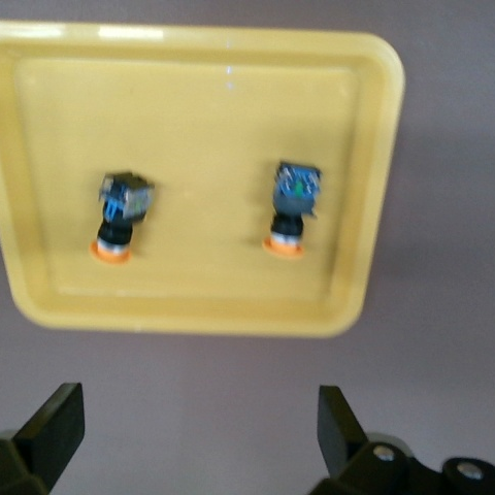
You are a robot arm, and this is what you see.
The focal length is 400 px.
<question>tool tip to the tray at pixel 198,124, distance please
Report lengths in cm. Round it. Tell me briefly.</question>
<answer>Around 24 centimetres to the tray at pixel 198,124.</answer>
